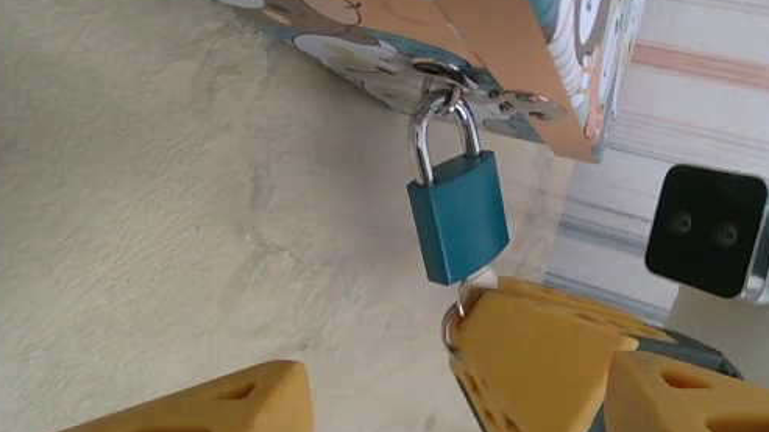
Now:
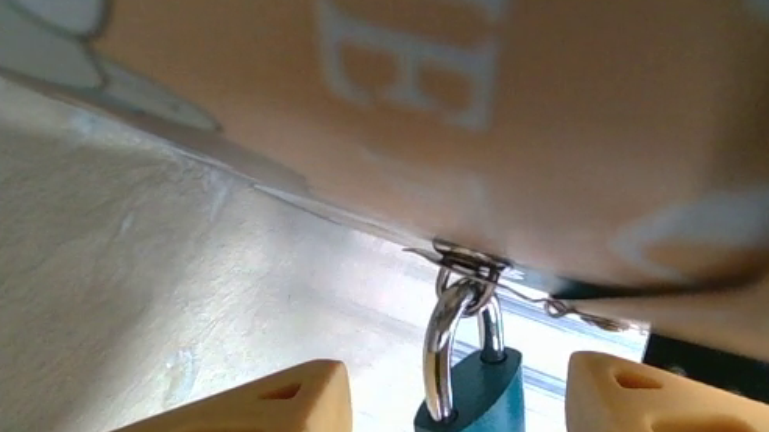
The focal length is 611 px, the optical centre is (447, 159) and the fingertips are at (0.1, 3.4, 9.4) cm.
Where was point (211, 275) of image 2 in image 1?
[274, 115]
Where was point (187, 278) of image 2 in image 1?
[255, 112]
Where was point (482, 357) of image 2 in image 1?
[465, 156]
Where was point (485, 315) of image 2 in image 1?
[458, 115]
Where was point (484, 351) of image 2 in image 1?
[466, 152]
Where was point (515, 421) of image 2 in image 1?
[490, 195]
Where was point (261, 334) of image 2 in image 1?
[323, 178]
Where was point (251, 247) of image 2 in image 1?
[305, 103]
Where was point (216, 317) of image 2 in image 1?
[281, 150]
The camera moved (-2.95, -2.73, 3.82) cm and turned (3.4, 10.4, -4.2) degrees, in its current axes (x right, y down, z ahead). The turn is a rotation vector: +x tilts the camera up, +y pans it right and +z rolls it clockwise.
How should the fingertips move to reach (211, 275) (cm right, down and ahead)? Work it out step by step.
Same point in image 1: (274, 115)
Lens distortion: small
Corrected for the turn = (274, 115) rotated by (-3.4, -10.4, 4.2) degrees = (150, 132)
Parallax in y = 132 - 275 = -143 px
Pixels from centre = 132 - 159 = -27 px
Depth = (focal length · move down - pixels from centre · move ahead) / parallax = (611 · (-2.73) - (-27) · 3.82) / (-143) = (-1668.03 - (-103.14)) / (-143) = -1564.89 / (-143) = 10.9 cm
Right of the camera = (x - centre x) · depth / focal length = (211 - 447) · 10.9 / 611 = -4.2 cm
Down from the camera = (y - centre y) · depth / focal length = (275 - 159) · 10.9 / 611 = 2.1 cm
Offset = (right, down, depth) - fingertips = (-4.2, 2.1, 10.9) - (0.1, 3.4, 9.4) = (-4.3, -1.3, 1.5) cm
If I closed now, would that point be between the fingertips? no
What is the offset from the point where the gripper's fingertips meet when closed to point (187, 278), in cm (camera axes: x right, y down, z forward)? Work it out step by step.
Same point in image 1: (255, 112)
Lens distortion: small
Corrected for the turn = (255, 112) rotated by (-3.4, -10.4, 4.2) degrees = (128, 127)
Parallax in y = 127 - 278 = -151 px
Pixels from centre = 127 - 159 = -32 px
Depth = (focal length · move down - pixels from centre · move ahead) / parallax = (611 · (-2.73) - (-32) · 3.82) / (-151) = (-1668.03 - (-122.24)) / (-151) = -1545.79 / (-151) = 10.2 cm
Right of the camera = (x - centre x) · depth / focal length = (187 - 447) · 10.2 / 611 = -4.3 cm
Down from the camera = (y - centre y) · depth / focal length = (278 - 159) · 10.2 / 611 = 2.0 cm
Offset = (right, down, depth) - fingertips = (-4.3, 2.0, 10.2) - (0.1, 3.4, 9.4) = (-4.4, -1.4, 0.8) cm
If I closed now, would that point be between the fingertips? maybe
